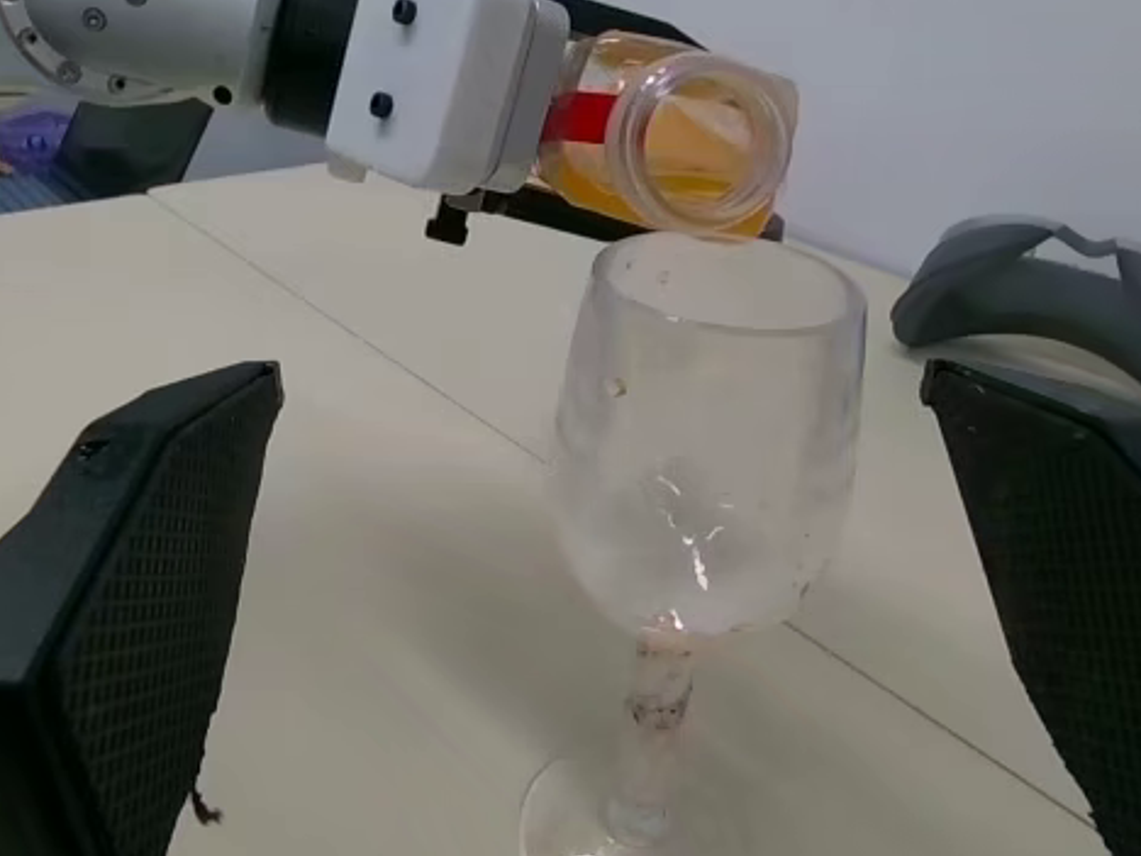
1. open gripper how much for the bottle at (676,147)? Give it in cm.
5.3 centimeters, roughly.
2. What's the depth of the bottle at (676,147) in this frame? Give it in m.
Depth: 0.206 meters.
